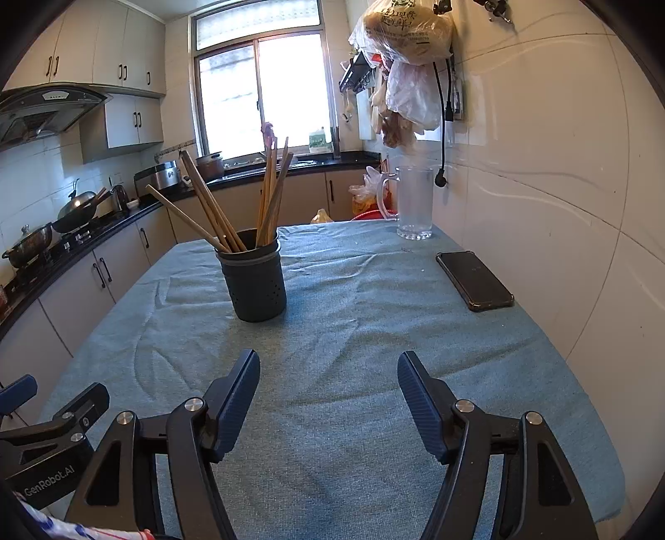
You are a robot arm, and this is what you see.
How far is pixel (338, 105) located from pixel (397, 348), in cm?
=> 198.3
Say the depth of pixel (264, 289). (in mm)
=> 302
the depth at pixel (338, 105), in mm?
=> 1604
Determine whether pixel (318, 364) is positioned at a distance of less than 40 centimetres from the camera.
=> Yes.
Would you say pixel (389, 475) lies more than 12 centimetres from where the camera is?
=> Yes.
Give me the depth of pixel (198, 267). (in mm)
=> 485
